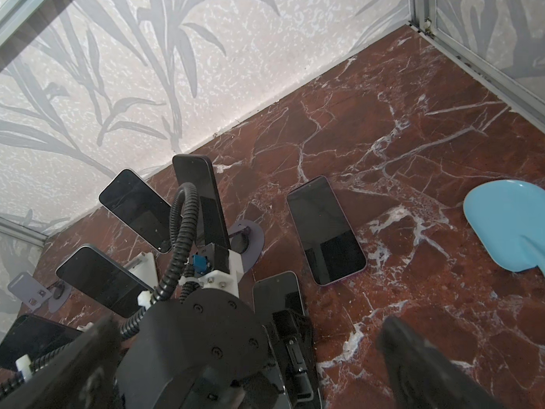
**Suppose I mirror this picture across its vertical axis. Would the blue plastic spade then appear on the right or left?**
Left.

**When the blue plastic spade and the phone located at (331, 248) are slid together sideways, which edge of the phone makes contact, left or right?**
Right.

